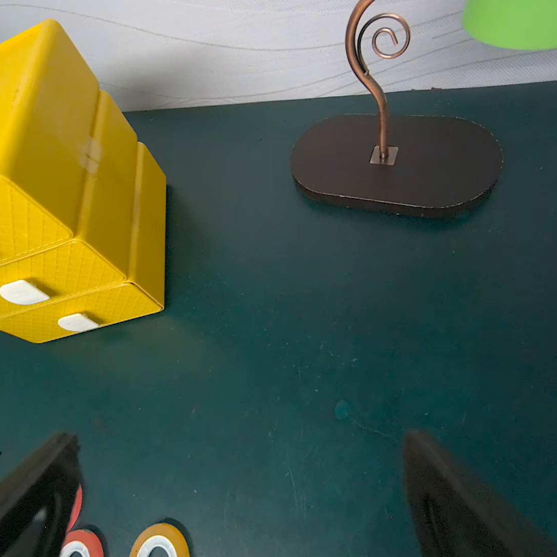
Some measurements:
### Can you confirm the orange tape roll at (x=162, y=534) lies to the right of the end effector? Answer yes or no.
no

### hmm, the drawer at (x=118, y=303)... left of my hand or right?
left

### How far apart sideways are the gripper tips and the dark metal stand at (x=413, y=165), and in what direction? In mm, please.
194mm right

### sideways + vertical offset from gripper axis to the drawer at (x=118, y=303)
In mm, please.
125mm left, 117mm down

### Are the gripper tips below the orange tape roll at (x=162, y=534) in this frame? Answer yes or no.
no

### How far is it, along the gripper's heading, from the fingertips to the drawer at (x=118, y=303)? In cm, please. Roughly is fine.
25cm

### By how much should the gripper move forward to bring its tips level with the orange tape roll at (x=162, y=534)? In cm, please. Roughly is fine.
10cm

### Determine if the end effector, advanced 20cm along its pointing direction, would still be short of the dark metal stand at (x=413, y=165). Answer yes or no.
yes

